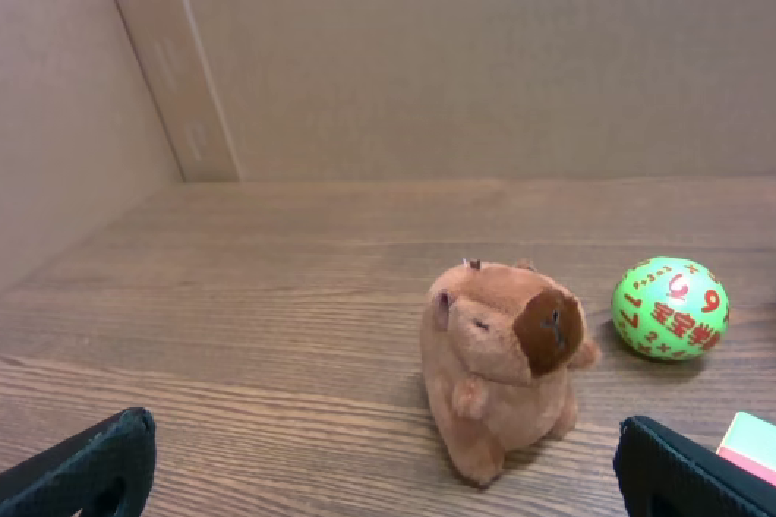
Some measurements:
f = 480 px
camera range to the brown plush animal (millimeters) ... 215
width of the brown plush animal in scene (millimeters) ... 90
